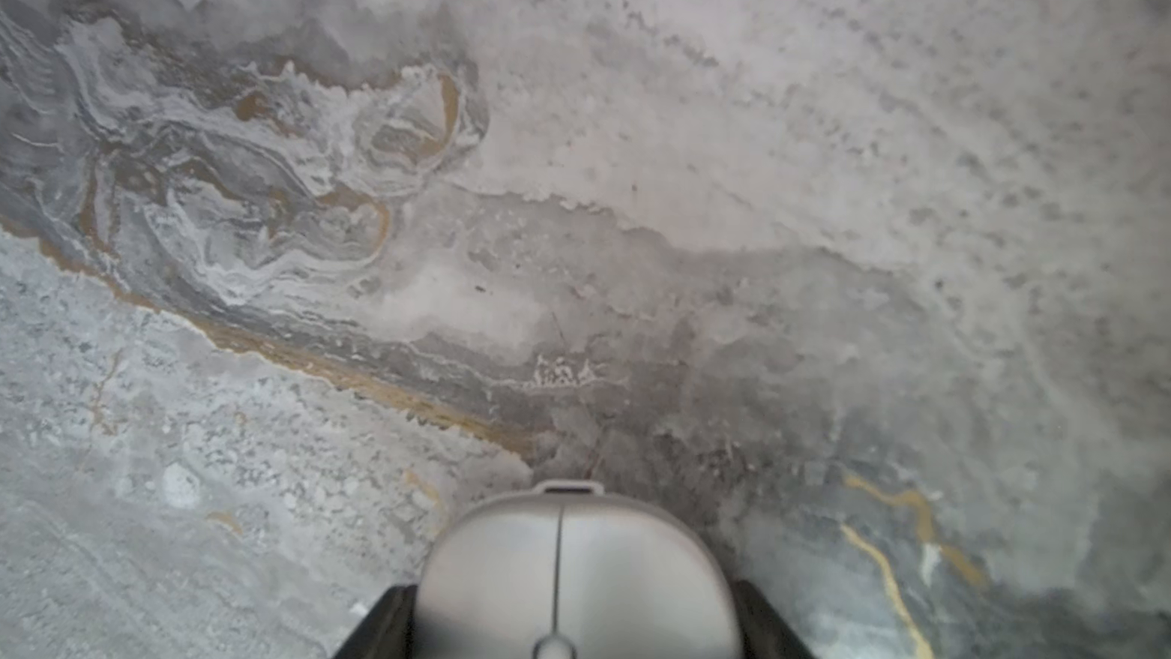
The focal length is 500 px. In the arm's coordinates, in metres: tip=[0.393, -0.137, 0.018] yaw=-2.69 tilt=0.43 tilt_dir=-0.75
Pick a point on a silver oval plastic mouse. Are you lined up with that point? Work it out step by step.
Silver oval plastic mouse: at (575, 615)
Going straight down, the gripper lands at: (570, 600)
Gap right in the picture: about 0.004 m
Gap up in the picture: about 0.010 m (measured in the arm's xy plane; from this camera angle, the point appears below the landing spot)
Picture right, in the arm's axes = (cos(yaw), sin(yaw)) = (cos(-2.69), sin(-2.69)) = (-0.900, -0.436)
Picture up, in the arm's axes = (-sin(yaw), cos(yaw)) = (0.436, -0.900)
Move = gap right * picture right + gap up * picture up = 0.004 * (-0.900, -0.436) + 0.010 * (0.436, -0.900) = (0.001, -0.011) m
New position = tip + move = (0.393, -0.137) + (0.001, -0.011) = (0.394, -0.148) m
Distance to move = sqrt(0.001^2 + (-0.011)^2) = 0.011 m
Lined up (within 0.02 m)? 0.011 < 0.02, so yes
